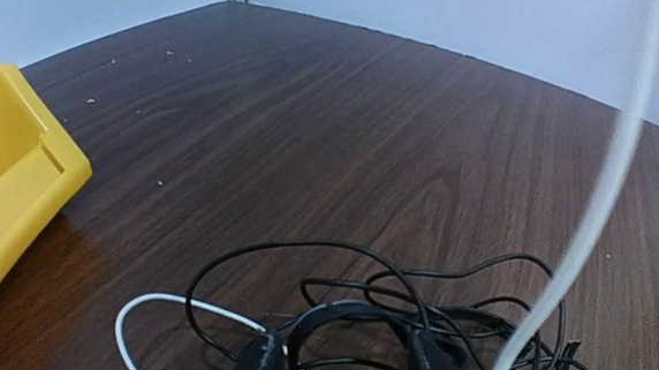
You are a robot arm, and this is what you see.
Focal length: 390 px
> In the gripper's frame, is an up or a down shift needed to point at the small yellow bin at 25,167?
up
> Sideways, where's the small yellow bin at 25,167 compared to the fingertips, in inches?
left 5.4 inches
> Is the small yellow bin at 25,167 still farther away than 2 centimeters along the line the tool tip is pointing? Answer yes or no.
yes
